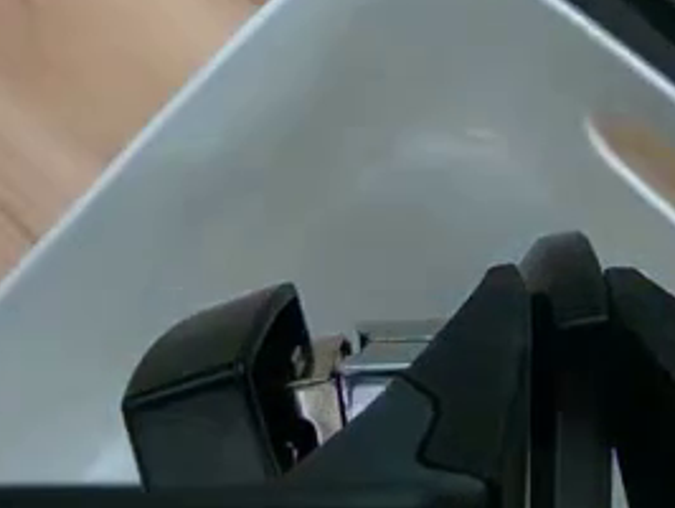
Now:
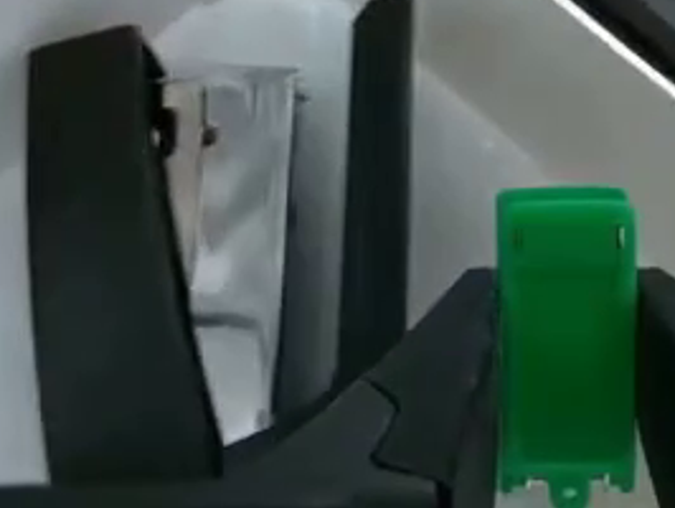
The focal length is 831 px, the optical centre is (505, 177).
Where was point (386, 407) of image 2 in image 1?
on the gripper
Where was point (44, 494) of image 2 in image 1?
on the gripper
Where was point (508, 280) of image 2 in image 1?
on the gripper
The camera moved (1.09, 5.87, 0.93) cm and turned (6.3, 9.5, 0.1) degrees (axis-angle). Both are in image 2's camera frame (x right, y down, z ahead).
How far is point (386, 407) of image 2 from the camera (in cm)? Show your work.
Match in image 1: it moves with the camera, so can't triangulate
Depth ~ 6.8 cm
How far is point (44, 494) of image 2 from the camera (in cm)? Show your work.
Match in image 1: it moves with the camera, so can't triangulate
Depth ~ 3.5 cm
